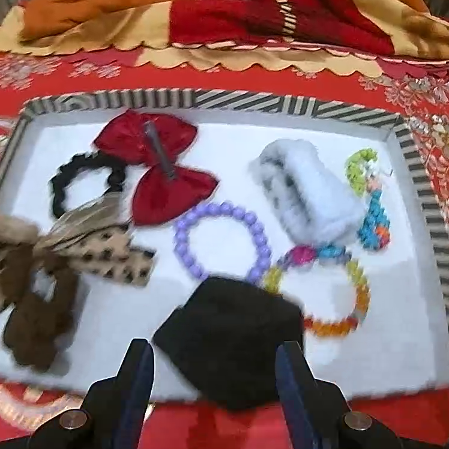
Operator: To grasp the white fluffy scrunchie at x=315, y=206, what opening width is needed? (Unit: mm) Answer in JSON.
Robot: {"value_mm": 49}
Operator: Out of the black scrunchie at x=98, y=159 and the white fluffy scrunchie at x=315, y=206, which is closer in? Answer in JSON.
Robot: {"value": "white fluffy scrunchie"}
Operator: The white fluffy scrunchie at x=315, y=206 is how far from the black scrunchie at x=98, y=159? (Unit: mm) Answer in JSON.
Robot: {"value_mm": 166}
